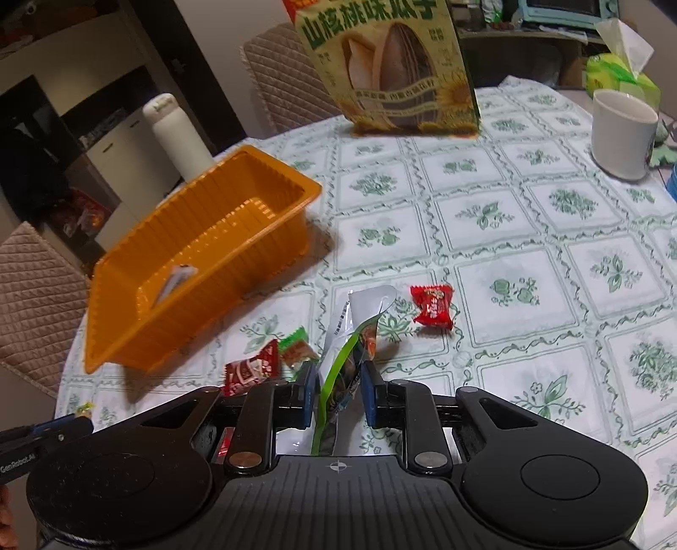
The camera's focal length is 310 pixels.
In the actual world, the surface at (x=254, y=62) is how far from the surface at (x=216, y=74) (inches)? I'd say 13.1 in.
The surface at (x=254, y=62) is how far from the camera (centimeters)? Its depth is about 84.2 cm.
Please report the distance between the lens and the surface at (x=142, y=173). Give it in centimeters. It's 202.3 cm away.
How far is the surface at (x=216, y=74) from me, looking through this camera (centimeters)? Maybe 103.5 cm.
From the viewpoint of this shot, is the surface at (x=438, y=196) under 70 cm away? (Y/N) Y
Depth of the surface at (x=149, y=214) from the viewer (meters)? It's roughly 0.354 m from the lens.
